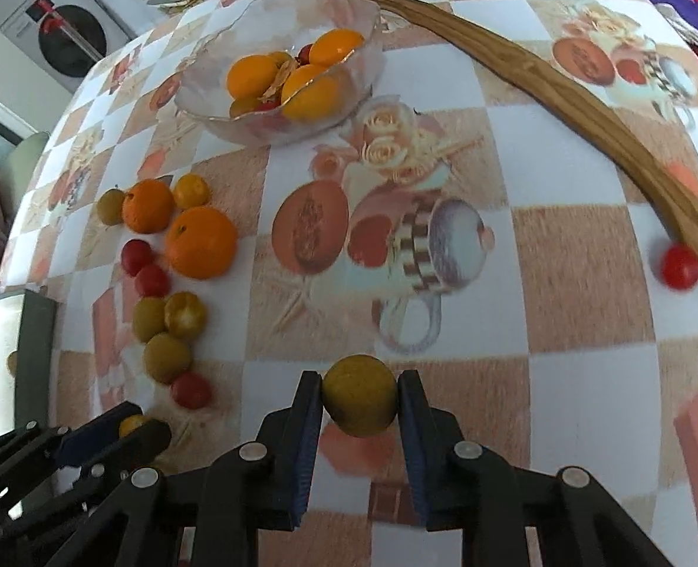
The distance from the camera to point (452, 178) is 16.3 centimeters.
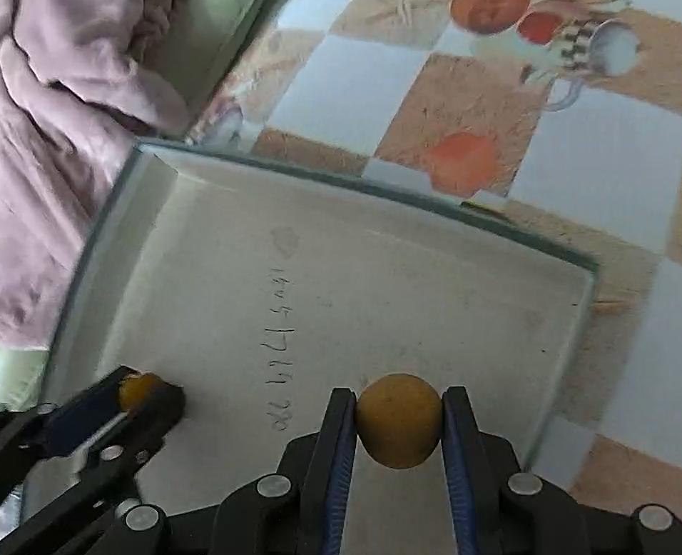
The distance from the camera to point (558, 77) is 15.9 centimeters.
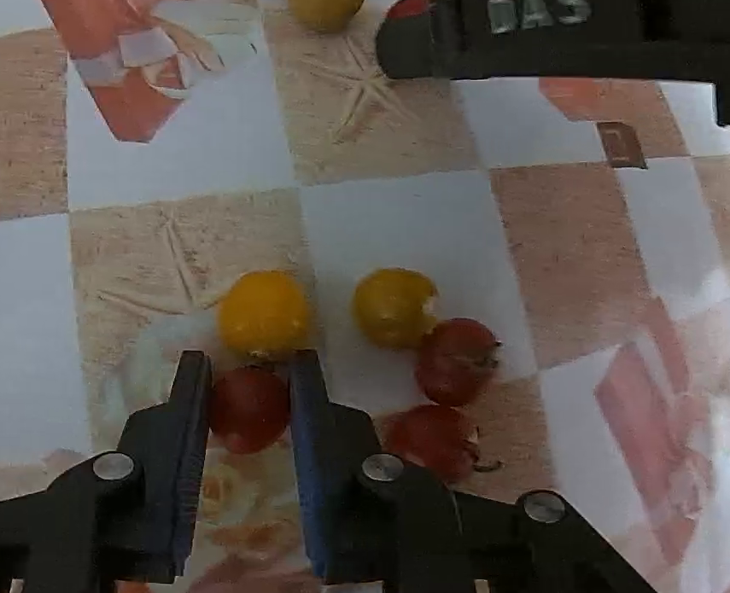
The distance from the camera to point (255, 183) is 13.9 centimeters.
